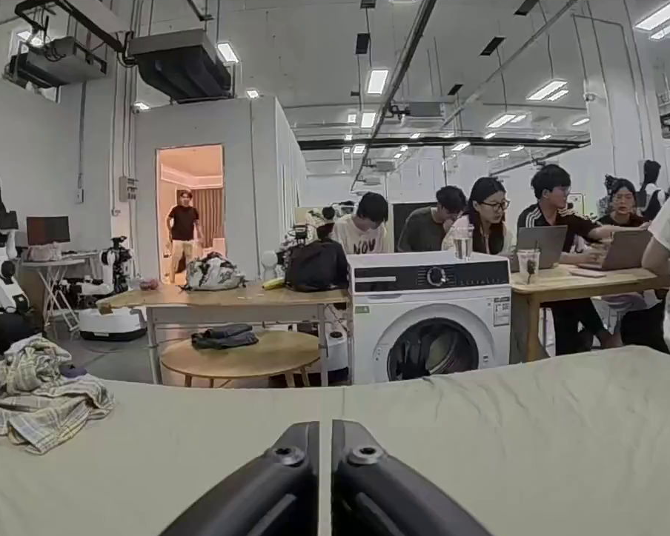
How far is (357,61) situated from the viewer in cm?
824.5

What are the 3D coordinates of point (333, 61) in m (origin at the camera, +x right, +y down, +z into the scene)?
(0.003, -4.381, 8.268)

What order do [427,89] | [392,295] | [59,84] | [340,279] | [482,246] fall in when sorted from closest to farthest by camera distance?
[392,295] → [340,279] → [482,246] → [59,84] → [427,89]

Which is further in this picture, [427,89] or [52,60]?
[427,89]

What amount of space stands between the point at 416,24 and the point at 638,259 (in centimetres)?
477.8

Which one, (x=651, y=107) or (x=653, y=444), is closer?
(x=653, y=444)

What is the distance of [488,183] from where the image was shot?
2.141m

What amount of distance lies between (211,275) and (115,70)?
18.213ft

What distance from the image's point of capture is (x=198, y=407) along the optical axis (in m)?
0.941

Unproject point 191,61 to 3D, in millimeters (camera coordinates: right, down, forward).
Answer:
(-1872, -2701, 4871)

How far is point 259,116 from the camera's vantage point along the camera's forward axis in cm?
625.9

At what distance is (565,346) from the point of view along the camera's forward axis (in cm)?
213.1

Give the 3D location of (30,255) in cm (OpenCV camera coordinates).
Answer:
(-335.9, -9.2, 388.5)

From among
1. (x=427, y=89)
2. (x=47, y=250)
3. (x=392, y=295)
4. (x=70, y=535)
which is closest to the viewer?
(x=70, y=535)

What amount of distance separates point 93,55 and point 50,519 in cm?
625.8

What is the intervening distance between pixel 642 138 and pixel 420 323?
642.5cm

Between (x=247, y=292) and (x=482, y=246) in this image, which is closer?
(x=247, y=292)

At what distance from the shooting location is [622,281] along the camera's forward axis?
1421 mm

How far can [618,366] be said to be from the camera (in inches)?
39.45

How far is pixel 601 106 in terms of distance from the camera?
18.604ft

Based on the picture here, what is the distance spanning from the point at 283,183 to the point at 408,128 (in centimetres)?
334.2

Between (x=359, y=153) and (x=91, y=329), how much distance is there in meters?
6.348

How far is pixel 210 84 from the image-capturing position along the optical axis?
5.608 m
